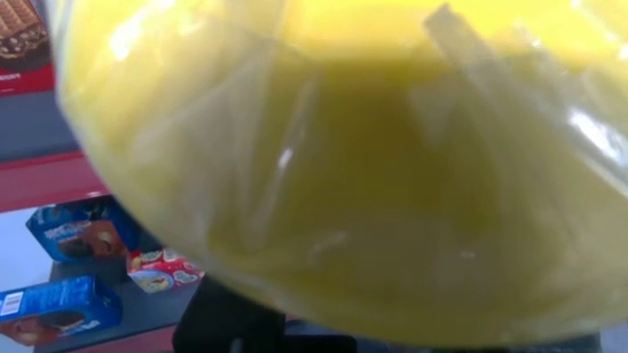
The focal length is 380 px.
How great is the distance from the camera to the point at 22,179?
0.30 m

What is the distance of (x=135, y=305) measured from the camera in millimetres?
615

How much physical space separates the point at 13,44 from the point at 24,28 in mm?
19

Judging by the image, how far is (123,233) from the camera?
0.61m

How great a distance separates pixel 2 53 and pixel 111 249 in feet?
1.34

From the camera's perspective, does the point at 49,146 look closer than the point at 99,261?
Yes

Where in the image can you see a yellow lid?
[397,138]

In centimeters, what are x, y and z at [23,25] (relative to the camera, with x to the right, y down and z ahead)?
(-22.5, -11.7, 29.7)

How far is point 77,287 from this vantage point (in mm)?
541

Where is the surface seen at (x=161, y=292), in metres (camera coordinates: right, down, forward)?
(-0.253, 0.193, 0.629)

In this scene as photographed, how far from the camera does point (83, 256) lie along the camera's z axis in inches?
25.14

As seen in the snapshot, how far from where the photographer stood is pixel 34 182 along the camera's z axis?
1.003 ft

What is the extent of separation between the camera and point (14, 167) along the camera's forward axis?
0.30 m

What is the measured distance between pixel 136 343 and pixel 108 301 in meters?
0.08

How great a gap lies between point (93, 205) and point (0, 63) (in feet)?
1.11

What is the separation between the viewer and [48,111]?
326 mm
